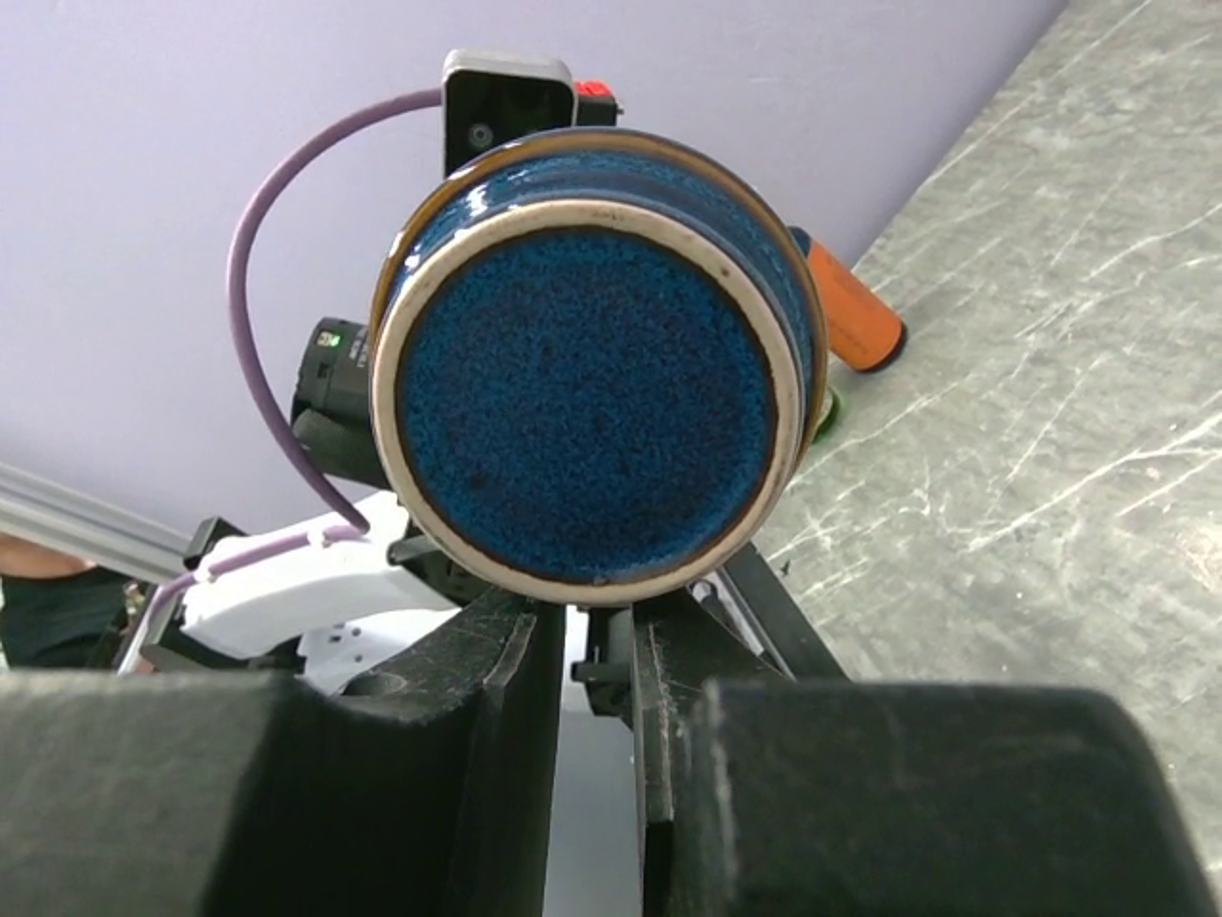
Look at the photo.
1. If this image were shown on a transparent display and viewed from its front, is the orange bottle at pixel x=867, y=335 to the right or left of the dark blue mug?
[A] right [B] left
[A]
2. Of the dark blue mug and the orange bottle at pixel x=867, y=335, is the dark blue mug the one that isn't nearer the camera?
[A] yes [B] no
[B]
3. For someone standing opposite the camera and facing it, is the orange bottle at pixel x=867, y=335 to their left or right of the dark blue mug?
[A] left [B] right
[A]
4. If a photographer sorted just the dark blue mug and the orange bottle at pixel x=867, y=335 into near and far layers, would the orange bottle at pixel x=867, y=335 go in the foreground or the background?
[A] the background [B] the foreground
[A]
